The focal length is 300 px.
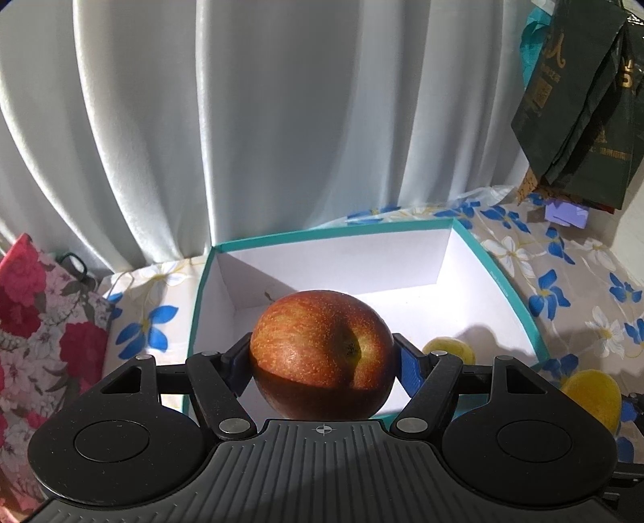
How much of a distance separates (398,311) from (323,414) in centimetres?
29.2

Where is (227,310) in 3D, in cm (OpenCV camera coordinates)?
(-11.5, 5.4, 35.3)

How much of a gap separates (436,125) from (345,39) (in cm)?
21.5

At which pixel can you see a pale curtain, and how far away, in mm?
[262, 121], 371 mm

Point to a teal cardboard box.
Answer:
(520,298)

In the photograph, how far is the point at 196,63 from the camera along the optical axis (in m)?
0.28

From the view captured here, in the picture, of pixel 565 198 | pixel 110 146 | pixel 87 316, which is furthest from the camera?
pixel 565 198

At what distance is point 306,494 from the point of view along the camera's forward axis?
4.0 centimetres

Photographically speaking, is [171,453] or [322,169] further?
[322,169]

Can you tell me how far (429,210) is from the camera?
543 mm

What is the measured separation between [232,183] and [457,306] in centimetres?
35.1

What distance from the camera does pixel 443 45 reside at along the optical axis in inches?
13.93

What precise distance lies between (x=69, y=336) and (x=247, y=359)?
1.122 ft

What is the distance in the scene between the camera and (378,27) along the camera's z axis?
327 mm

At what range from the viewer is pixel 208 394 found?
0.240 feet

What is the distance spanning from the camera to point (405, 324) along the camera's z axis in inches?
14.13

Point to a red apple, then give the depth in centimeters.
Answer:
(322, 355), 10.1 centimeters

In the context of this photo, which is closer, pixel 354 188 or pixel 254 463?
pixel 254 463

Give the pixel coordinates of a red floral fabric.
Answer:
[36,322]

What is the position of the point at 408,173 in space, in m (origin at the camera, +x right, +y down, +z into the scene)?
(0.159, -0.170, 0.521)

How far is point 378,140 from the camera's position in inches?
18.07
